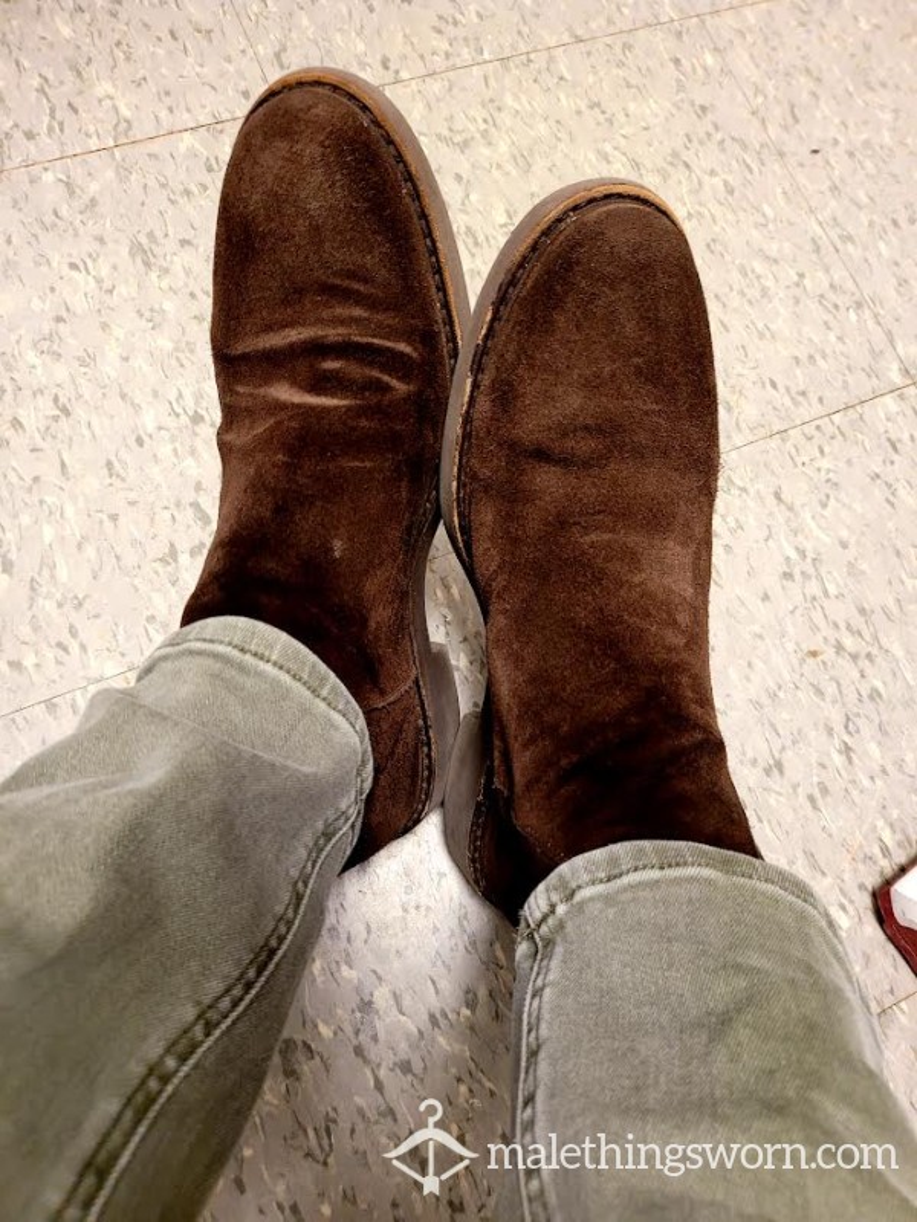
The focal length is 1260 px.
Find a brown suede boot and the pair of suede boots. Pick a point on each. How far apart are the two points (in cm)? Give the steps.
Brown suede boot: pixel (341, 411), depth ≈ 45.6 cm
Pair of suede boots: pixel (502, 466), depth ≈ 46.3 cm
Offset across the image ≈ 6.1 cm
Depth offset = 46.3 − 45.6 = 0.7 cm
Total distance = √(offset across the image² + depth offset²) = √(6.1² + 0.7²) = 6.1 cm
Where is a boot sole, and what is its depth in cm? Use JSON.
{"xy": [454, 324], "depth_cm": 47.7}
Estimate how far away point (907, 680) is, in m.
0.521
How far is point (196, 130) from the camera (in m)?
0.528
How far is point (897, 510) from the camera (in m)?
0.535
